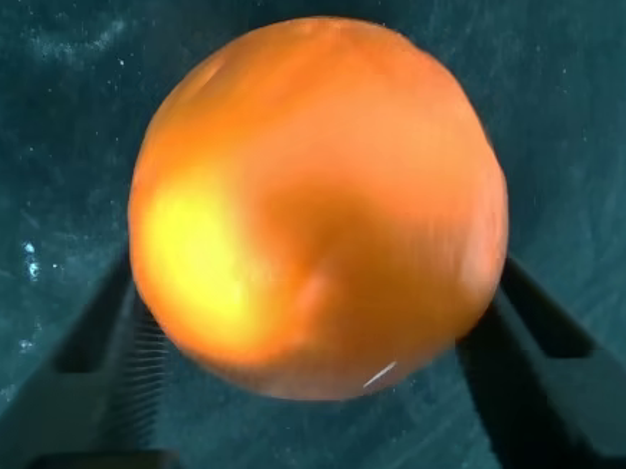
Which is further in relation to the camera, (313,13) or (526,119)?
(526,119)

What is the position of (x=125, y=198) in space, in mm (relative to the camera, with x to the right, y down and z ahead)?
(-49, -9, 116)

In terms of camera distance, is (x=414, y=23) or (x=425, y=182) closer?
(x=425, y=182)

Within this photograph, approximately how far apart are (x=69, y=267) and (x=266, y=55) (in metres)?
0.083

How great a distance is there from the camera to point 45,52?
0.314 feet

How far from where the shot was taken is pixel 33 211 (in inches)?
4.14

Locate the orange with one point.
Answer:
(318, 205)

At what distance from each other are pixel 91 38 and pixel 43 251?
5.3cm

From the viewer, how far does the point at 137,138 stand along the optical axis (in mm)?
112

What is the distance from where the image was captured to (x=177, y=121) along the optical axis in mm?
64

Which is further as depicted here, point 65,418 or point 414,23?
point 414,23

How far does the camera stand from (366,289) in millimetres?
62

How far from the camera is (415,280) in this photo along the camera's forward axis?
0.213 feet

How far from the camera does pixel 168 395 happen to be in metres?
0.145

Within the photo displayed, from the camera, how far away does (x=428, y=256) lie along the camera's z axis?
65 mm

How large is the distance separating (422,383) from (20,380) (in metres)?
0.165

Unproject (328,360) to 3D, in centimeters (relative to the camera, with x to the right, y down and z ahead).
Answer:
(0.2, 1.8, 6.5)

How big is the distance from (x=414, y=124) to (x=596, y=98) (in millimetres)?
178
